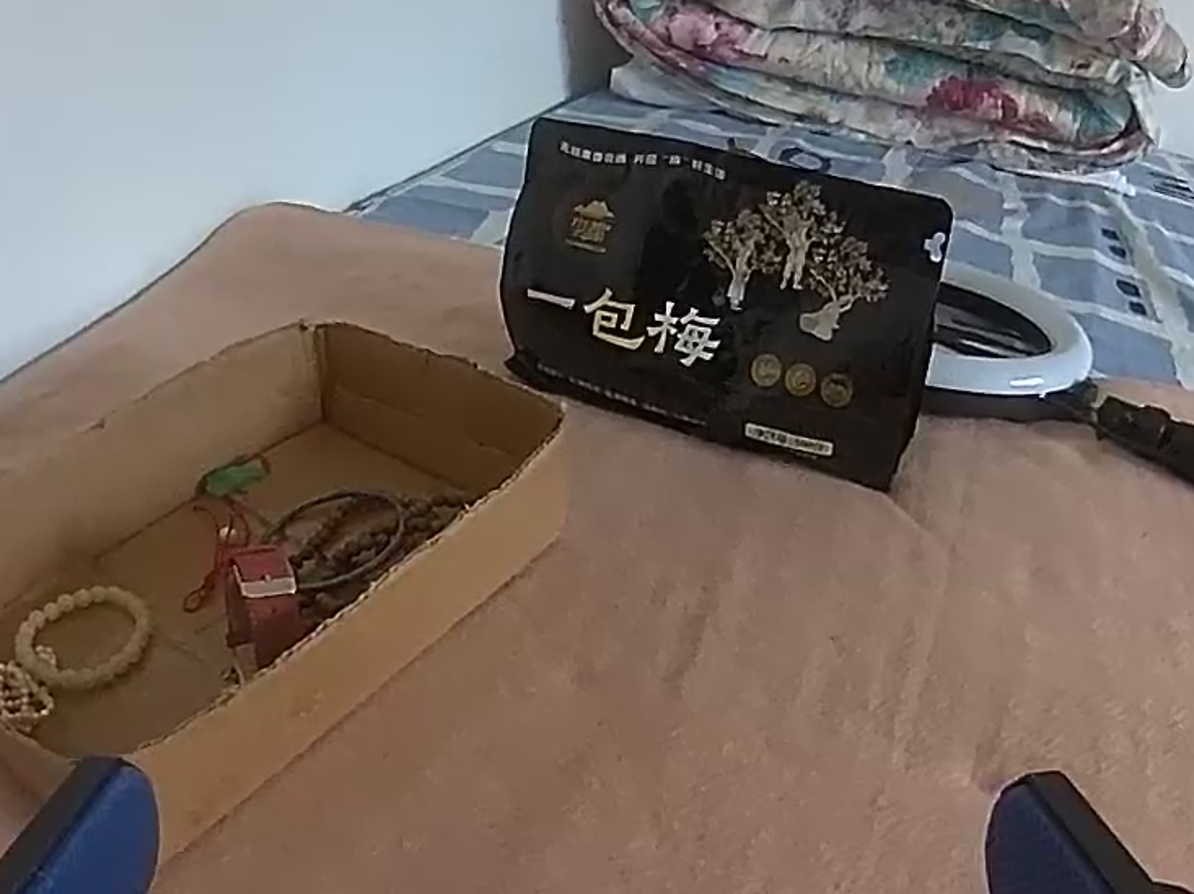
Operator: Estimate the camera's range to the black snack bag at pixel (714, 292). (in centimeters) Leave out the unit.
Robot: 51.7
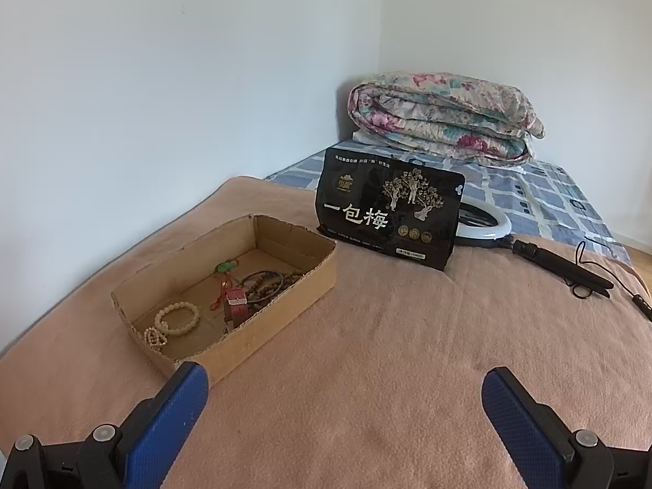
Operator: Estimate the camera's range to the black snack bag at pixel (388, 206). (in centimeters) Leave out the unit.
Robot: 51.5
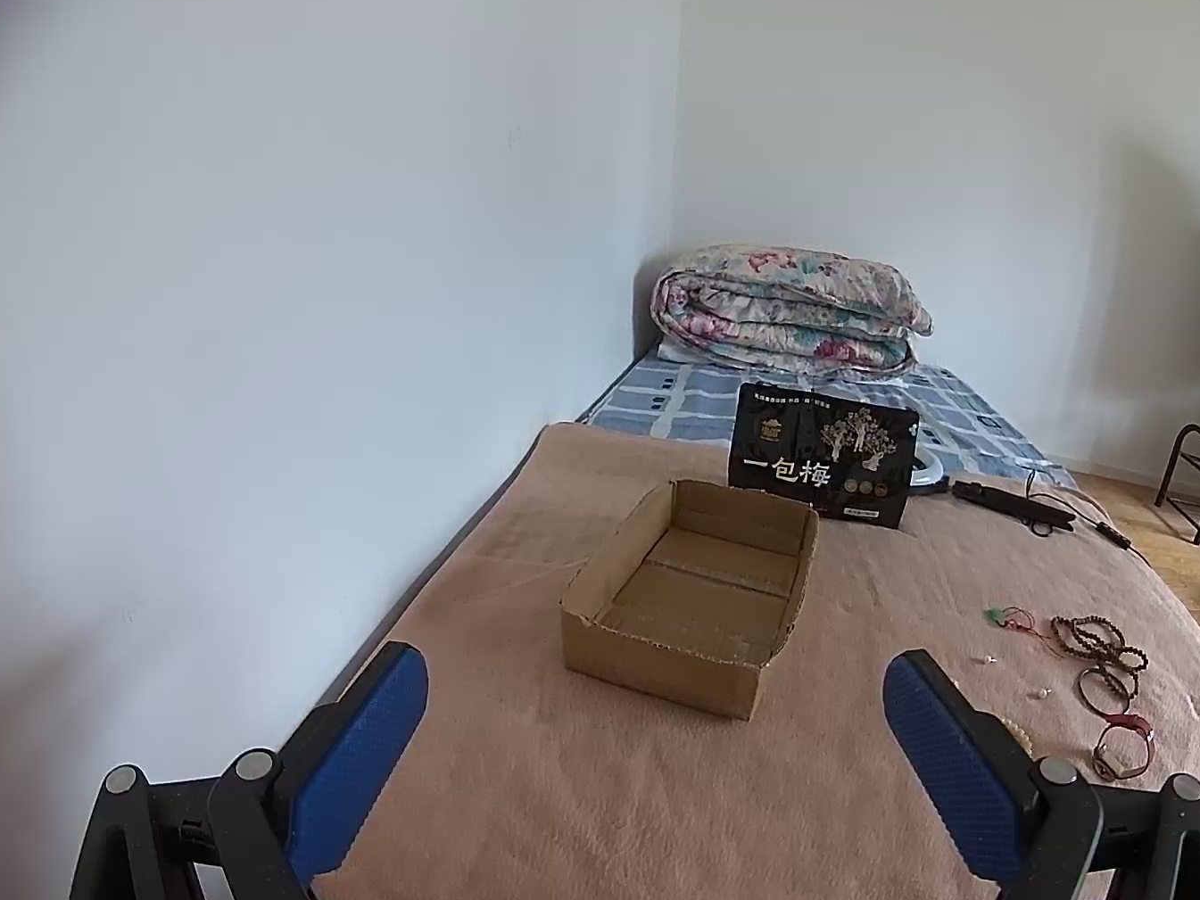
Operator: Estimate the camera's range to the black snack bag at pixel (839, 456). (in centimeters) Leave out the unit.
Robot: 66.6
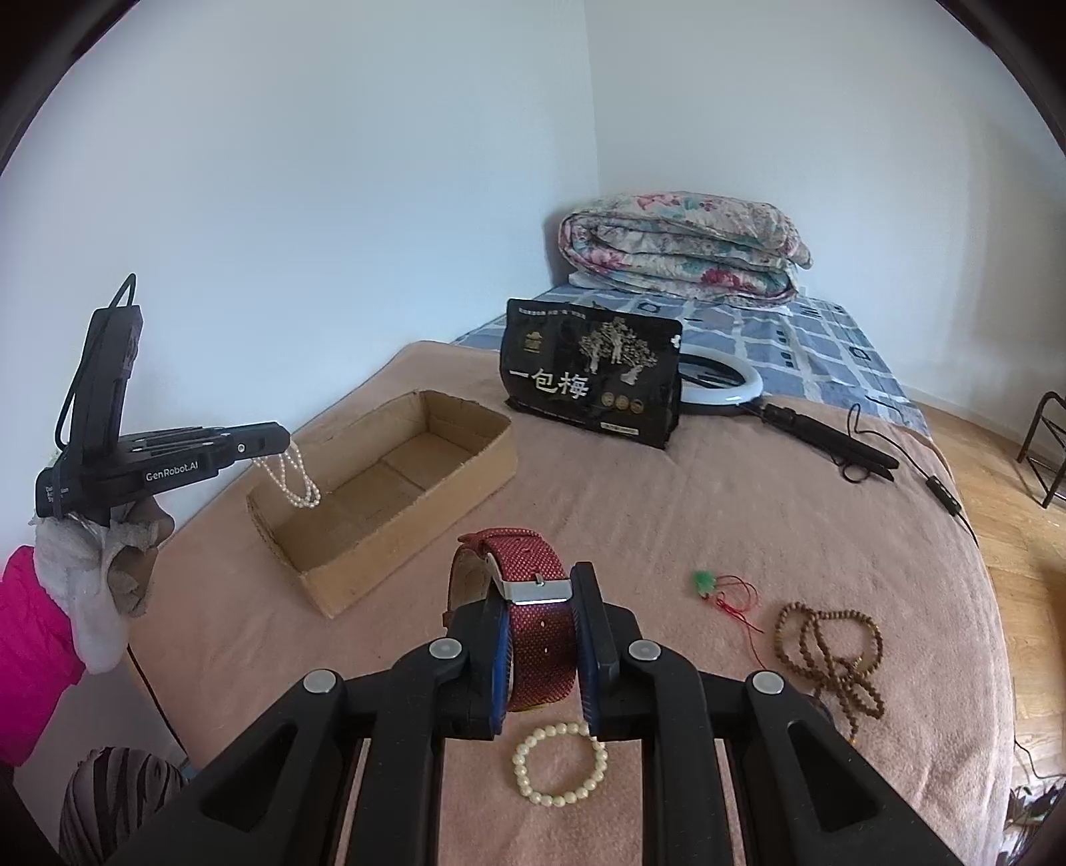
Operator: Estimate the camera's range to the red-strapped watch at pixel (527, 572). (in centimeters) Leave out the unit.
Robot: 10.1
